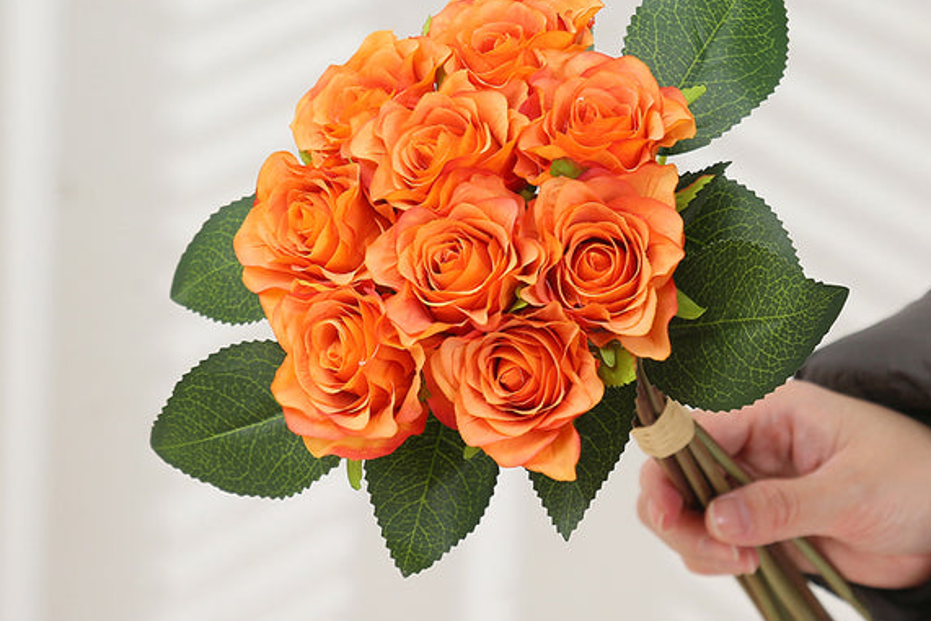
Is the orange rose located at (612,255) farther from the camera than the spot at pixel (670,504)?
Nope.

Where along the depth axis is the spot at pixel (232,468), counting from the camera?
57.0 cm.

I'd like the distance from the camera to the green leaf located at (713,39).
57.4 cm.

How far away does the spot at pixel (299,290) sit from the point where this was shot?
53.6 cm.

How far back from the lens is the spot at pixel (649,193)?
53.1 cm.

